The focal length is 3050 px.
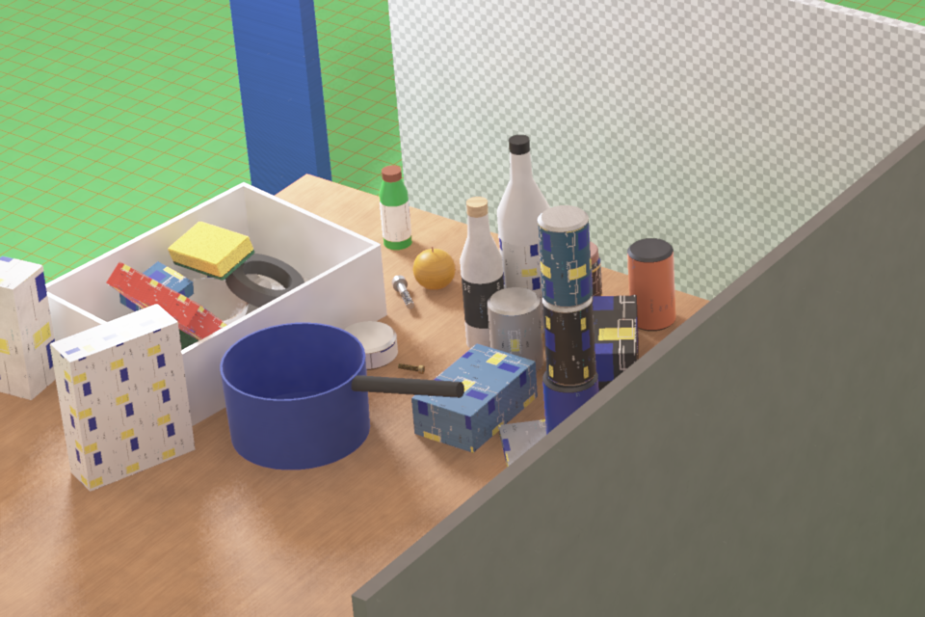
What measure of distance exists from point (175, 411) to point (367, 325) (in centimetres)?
36.3

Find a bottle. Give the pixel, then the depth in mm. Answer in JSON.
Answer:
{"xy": [394, 209], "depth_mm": 4607}

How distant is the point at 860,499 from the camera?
13.710ft

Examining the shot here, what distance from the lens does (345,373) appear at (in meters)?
4.268

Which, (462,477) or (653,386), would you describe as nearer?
(653,386)

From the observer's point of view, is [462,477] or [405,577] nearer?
[405,577]

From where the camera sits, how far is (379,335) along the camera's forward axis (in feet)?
14.329

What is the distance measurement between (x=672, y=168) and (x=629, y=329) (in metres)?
0.550

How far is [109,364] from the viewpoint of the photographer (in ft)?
13.350

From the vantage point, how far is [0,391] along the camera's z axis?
4372 mm

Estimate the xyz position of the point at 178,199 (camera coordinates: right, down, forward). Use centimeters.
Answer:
(-61.8, -23.8, 663.7)

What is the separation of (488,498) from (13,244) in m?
3.291

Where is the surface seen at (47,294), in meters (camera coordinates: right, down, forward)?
(-0.594, -0.020, 4.363)

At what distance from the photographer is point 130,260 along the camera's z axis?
14.712ft

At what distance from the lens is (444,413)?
4151mm

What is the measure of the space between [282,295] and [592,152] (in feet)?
2.356

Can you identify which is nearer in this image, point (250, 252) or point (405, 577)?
point (405, 577)

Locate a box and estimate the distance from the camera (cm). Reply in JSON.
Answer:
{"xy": [122, 396], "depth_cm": 410.3}

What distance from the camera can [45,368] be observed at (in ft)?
14.315
